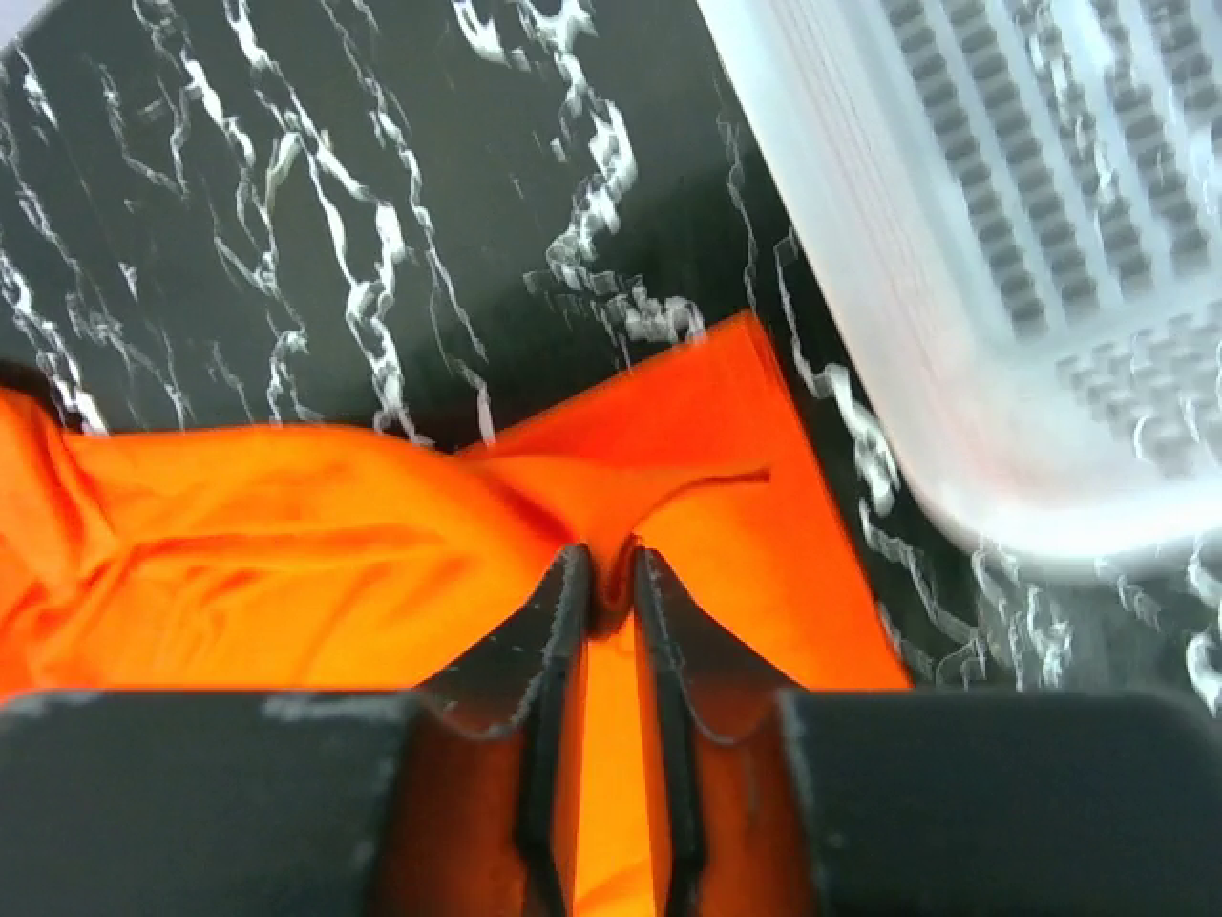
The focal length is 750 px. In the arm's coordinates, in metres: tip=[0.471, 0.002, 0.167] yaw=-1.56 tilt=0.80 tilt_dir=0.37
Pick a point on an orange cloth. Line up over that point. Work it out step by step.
Orange cloth: pixel (316, 558)
Spot straight below the gripper: (745, 466)
Offset right in the image ~ -0.208 m
Offset up in the image ~ -0.054 m
Image right, in the arm's axes = (cos(yaw), sin(yaw)) = (cos(-1.56), sin(-1.56)) = (0.011, -1.000)
Image up, in the arm's axes = (-sin(yaw), cos(yaw)) = (1.000, 0.011)
Move = offset right * image right + offset up * image up = -0.208 * (0.011, -1.000) + (-0.054) * (1.000, 0.011) = (-0.056, 0.207) m
Target = tip + move = (0.471, 0.002) + (-0.056, 0.207) = (0.415, 0.209) m
Length of the move = sqrt((-0.056)**2 + 0.207**2) = 0.214 m
Lined up before the move (within 0.02 m)? 0.214 >= 0.02, so no
